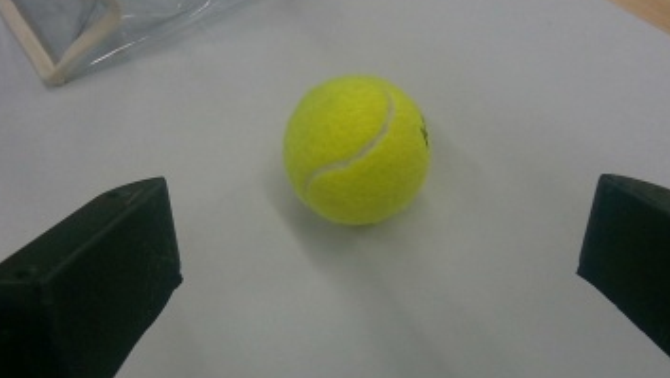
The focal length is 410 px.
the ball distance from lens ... 16cm
